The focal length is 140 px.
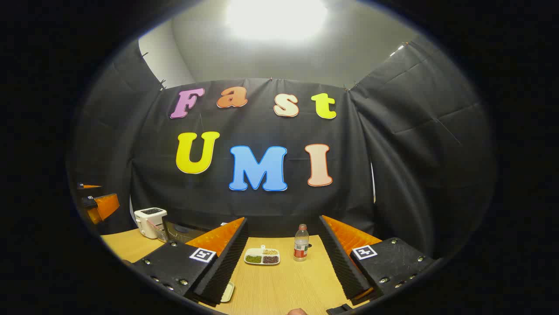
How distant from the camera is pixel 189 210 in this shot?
0.713 m

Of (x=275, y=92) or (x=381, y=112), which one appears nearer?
(x=381, y=112)

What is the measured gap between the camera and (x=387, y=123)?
713 millimetres

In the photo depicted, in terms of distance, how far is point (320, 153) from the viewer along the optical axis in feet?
2.965

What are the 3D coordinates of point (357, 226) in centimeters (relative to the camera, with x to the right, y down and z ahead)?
(51.1, 50.5, 75.4)

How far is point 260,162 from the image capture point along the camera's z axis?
2.751 ft

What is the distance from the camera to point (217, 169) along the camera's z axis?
0.806m

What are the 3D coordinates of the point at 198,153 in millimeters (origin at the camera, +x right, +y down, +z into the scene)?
(-550, -54, 820)

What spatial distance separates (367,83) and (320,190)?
108.9 centimetres

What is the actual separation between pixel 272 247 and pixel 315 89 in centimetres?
142.5

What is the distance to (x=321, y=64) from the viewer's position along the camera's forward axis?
6.394 feet

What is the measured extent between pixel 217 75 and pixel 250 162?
2.704 metres

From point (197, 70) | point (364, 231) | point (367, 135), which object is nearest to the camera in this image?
point (364, 231)

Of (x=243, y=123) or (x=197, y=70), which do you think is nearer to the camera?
(x=243, y=123)

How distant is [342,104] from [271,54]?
191.7 centimetres

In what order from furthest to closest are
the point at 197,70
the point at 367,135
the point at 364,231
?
the point at 197,70 > the point at 367,135 > the point at 364,231

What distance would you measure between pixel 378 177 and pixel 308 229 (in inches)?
23.23

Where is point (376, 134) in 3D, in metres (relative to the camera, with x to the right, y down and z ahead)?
(0.678, -0.207, 0.826)

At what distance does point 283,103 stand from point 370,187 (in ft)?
3.148

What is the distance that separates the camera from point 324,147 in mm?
920

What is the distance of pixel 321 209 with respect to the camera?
79.6cm

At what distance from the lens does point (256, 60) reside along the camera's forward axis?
77.18 inches

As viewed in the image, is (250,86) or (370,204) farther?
(250,86)
